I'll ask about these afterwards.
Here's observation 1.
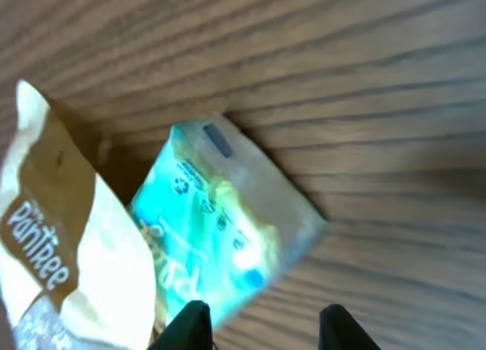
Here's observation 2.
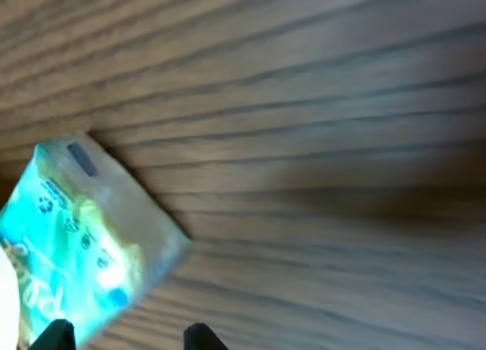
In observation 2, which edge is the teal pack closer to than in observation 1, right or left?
left
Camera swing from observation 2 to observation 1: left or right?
left
